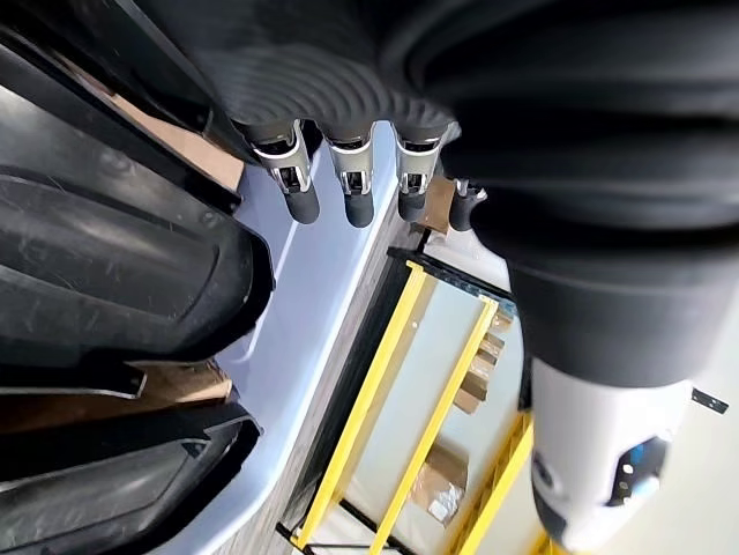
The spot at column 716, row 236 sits 1.9 inches from the camera.
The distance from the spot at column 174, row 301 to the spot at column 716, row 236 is 11.6 inches.
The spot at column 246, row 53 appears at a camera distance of 2.9 inches.
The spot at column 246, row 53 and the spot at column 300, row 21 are 0.7 inches apart.
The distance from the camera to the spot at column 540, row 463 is 3.0 inches.
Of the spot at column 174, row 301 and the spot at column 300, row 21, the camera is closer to the spot at column 300, row 21.
